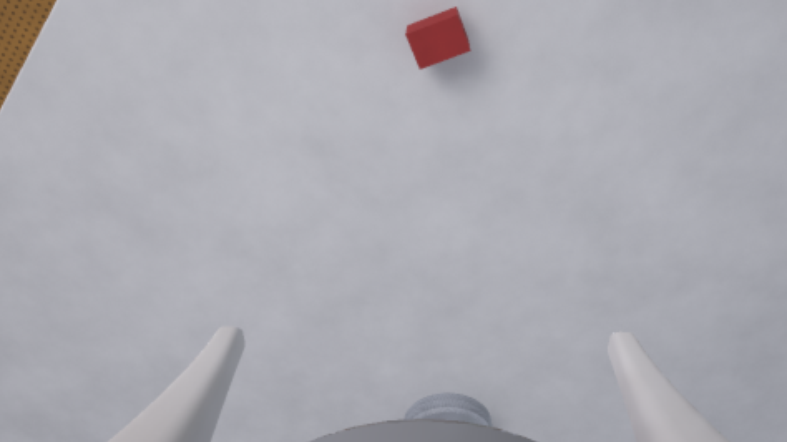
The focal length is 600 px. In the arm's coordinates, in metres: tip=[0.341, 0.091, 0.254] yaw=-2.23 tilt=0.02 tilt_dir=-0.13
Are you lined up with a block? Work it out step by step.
Block: pixel (437, 39)
Going straight down, the gripper lands at: (436, 44)
Gap right in the image: about 0.001 m
Gap up in the image: about 0.003 m
Image right, in the arm's axes = (cos(yaw), sin(yaw)) = (cos(-2.23), sin(-2.23)) = (-0.612, -0.790)
Image up, in the arm's axes = (-sin(yaw), cos(yaw)) = (0.790, -0.612)
Move = gap right * image right + gap up * image up = 0.001 * (-0.612, -0.790) + 0.003 * (0.790, -0.612) = (0.002, -0.003) m
Goal = tip + move = (0.341, 0.091) + (0.002, -0.003) = (0.343, 0.088) m
Length of the move = sqrt(0.002^2 + (-0.003)^2) = 0.004 m
Lined up (within 0.02 m)? 0.004 < 0.02, so yes
